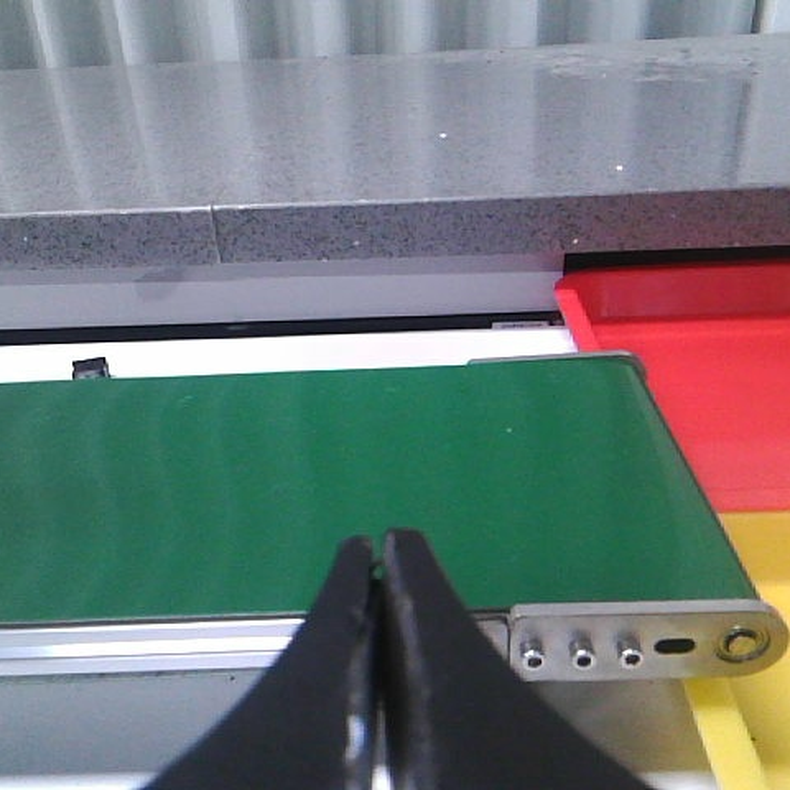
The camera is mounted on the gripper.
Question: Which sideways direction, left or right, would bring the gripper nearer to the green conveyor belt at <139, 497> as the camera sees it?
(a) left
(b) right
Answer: a

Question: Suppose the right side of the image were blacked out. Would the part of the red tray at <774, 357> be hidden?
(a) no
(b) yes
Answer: b

